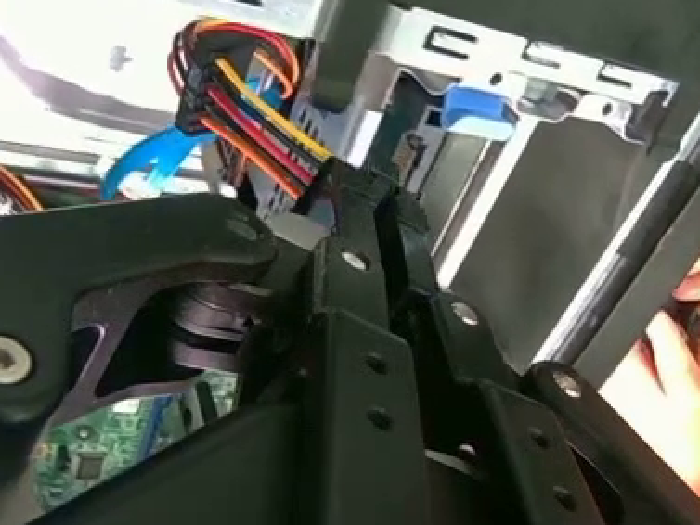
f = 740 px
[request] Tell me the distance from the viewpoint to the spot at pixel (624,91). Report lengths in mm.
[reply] 178 mm
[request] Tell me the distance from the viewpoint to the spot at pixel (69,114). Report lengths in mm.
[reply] 312 mm
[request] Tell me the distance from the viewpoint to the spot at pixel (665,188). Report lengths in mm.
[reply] 204 mm
